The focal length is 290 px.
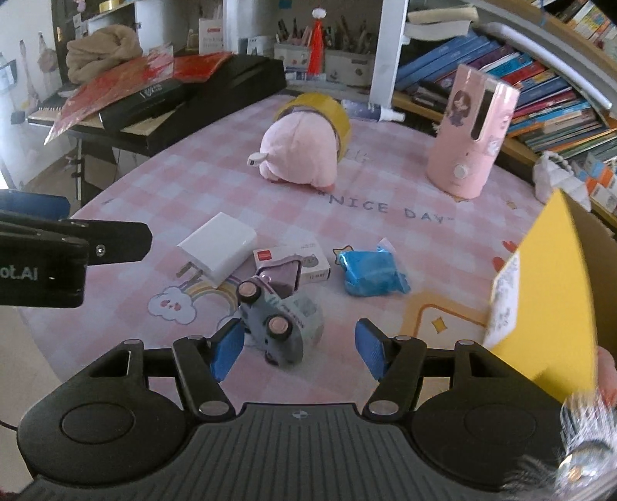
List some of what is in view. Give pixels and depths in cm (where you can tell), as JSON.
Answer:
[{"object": "pink plush", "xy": [299, 152], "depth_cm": 26.3}, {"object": "standing pink humidifier", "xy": [469, 135], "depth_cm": 26.6}, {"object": "blue packet", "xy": [370, 272], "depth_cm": 21.2}, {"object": "open yellow carton", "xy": [548, 293]}, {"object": "small toy car", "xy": [280, 328], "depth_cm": 15.3}, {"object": "spray bottle", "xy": [370, 110], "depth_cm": 45.1}]

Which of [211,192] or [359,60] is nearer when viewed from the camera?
[211,192]

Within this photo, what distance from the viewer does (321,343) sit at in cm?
19.3

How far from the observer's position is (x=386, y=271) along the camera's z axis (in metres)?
0.21

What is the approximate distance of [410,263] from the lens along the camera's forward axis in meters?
0.25

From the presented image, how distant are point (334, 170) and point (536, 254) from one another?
207mm

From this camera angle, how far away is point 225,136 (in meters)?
0.39

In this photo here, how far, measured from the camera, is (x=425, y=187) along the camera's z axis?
33.4 centimetres

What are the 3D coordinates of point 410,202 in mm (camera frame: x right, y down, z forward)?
(129, -63, 310)

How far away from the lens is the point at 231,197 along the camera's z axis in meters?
0.29

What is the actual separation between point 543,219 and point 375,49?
2.001 feet

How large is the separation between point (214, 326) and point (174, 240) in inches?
3.90

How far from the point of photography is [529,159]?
396 millimetres

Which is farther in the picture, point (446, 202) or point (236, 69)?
point (236, 69)

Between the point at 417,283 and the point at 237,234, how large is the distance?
0.16 metres

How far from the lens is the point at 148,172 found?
0.32 metres

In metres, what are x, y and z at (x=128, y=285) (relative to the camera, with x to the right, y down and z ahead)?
(-0.142, 0.024, 0.212)

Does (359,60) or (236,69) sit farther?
(359,60)
